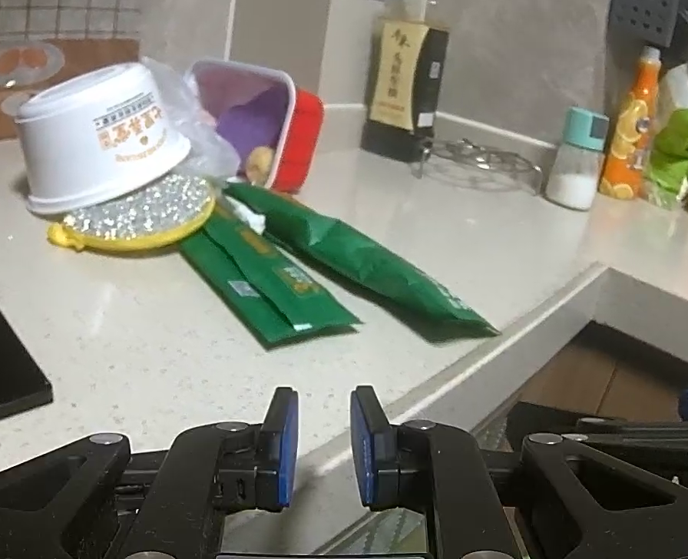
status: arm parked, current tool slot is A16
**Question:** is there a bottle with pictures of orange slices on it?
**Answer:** yes, there is

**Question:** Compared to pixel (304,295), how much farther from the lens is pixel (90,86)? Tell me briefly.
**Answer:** Seen from the camera, pixel (90,86) lies further off than pixel (304,295) by about 4.8 centimeters.

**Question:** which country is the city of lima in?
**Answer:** peru

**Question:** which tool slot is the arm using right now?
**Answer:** slot A16

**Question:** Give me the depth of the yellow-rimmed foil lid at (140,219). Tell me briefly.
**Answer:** Looking through the camera, the yellow-rimmed foil lid at (140,219) is about 35.8 centimeters away.

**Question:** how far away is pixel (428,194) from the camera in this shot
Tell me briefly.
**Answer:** From the lens, pixel (428,194) is about 59.3 centimeters away.

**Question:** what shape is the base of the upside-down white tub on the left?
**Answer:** round

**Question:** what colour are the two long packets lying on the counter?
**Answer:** the two long packets are green.

